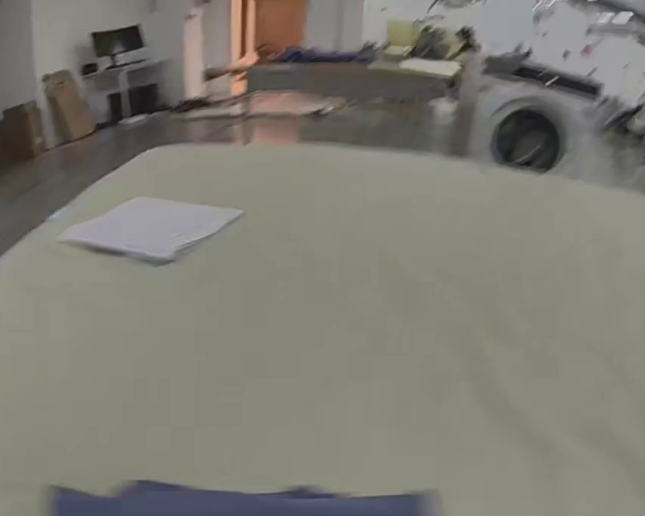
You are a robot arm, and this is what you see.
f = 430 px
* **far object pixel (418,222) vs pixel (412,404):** pixel (418,222)
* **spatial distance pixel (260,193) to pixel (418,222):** 26 centimeters
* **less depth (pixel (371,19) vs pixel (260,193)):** pixel (260,193)
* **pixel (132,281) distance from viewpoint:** 45 centimeters
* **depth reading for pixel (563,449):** 27 centimeters
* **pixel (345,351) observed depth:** 36 centimeters
